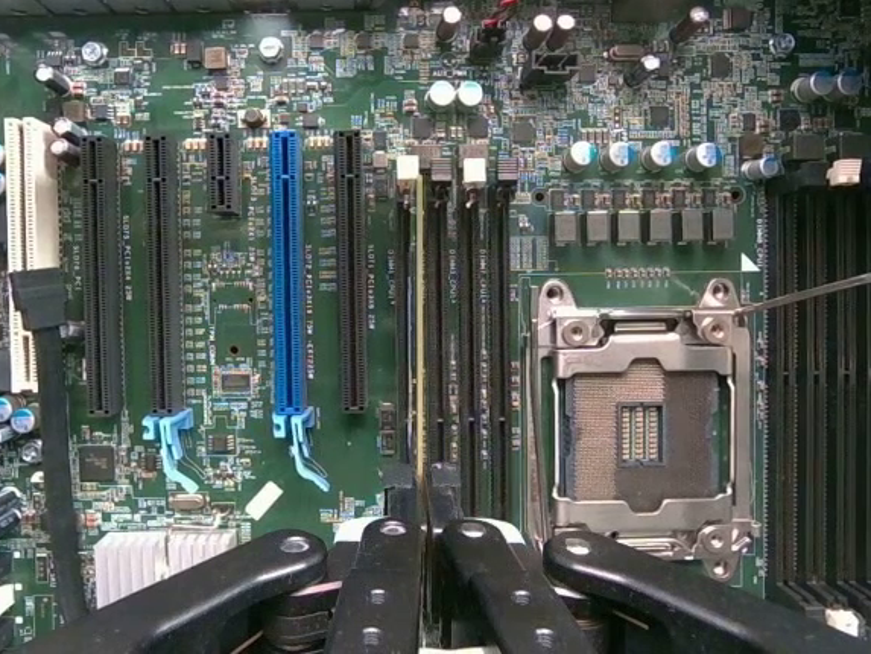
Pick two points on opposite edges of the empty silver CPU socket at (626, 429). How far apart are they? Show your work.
Actual size ≈ 7.5 cm
Edges: (532, 430), (750, 428)
Size in the image = √((750 − 532)² + (430 − 428)²) = 218 px
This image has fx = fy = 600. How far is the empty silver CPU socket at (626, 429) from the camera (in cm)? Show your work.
Distance = focal length × actual size ÷ size in the image = 600 × 7.5 ÷ 218 = 20.6 cm
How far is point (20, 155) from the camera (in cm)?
18.6
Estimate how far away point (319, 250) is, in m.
0.20
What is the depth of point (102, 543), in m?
0.20
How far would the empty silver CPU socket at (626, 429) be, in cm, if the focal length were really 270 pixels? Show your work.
Distance = focal length × actual size ÷ size in the image = 270 × 7.5 ÷ 218 = 9.3 cm
